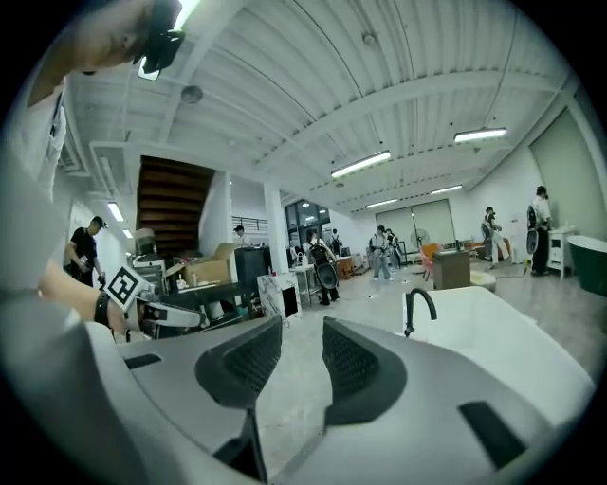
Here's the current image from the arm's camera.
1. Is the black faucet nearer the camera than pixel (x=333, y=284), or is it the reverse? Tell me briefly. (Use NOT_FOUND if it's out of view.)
The closer one is the black faucet.
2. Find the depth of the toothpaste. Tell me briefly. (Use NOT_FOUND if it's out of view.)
NOT_FOUND
